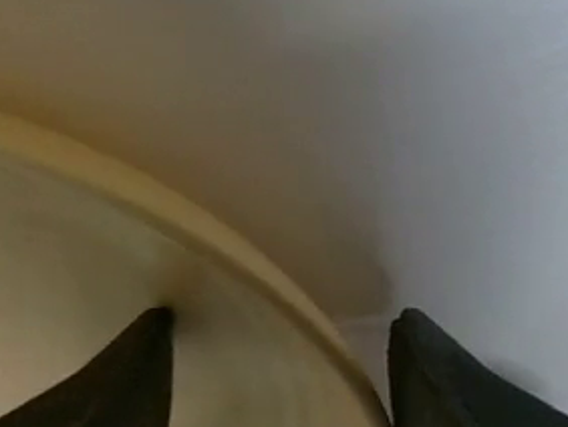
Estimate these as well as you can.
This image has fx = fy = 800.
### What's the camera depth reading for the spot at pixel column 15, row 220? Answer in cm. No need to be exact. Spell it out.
Thirteen centimetres

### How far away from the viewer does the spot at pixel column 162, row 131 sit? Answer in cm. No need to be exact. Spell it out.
Twelve centimetres

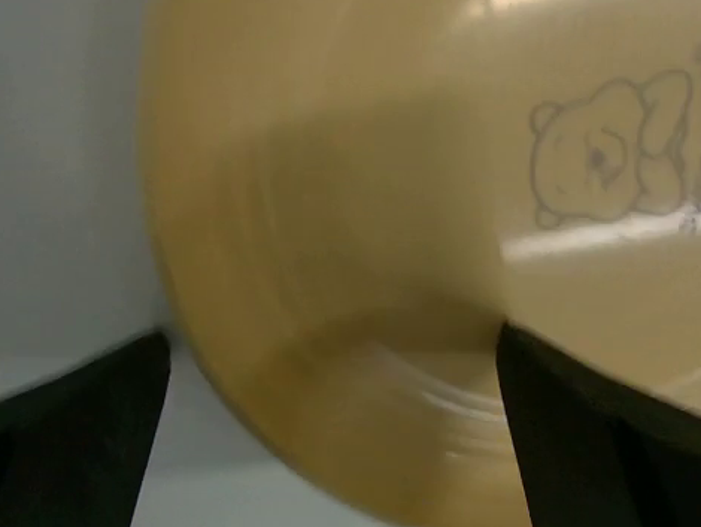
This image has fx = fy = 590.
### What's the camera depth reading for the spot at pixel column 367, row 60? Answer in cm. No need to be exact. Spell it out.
Twelve centimetres

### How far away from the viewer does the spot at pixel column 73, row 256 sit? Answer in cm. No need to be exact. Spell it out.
Fourteen centimetres

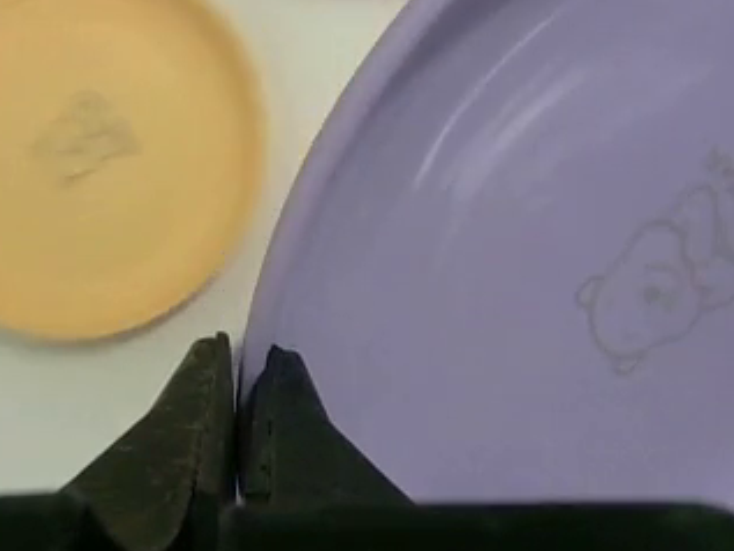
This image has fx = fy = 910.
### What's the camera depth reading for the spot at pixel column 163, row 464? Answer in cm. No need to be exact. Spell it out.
Nine centimetres

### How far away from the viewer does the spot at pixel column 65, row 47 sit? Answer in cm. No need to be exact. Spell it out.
Forty-six centimetres

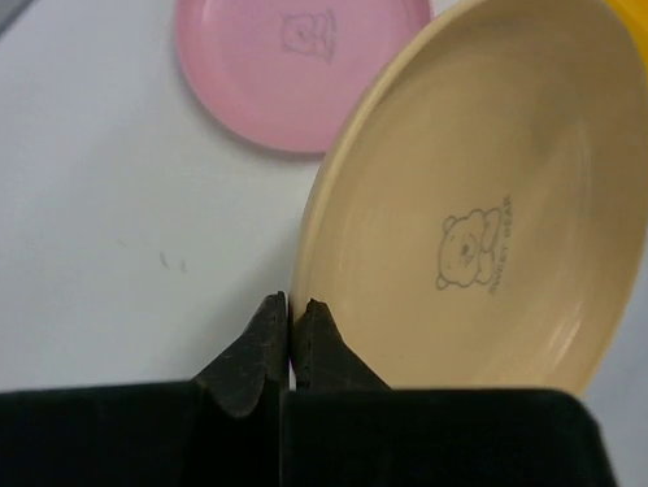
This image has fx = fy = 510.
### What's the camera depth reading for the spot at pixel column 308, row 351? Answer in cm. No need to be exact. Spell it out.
Ten centimetres

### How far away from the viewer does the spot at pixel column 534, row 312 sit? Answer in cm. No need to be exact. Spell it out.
Twenty-four centimetres

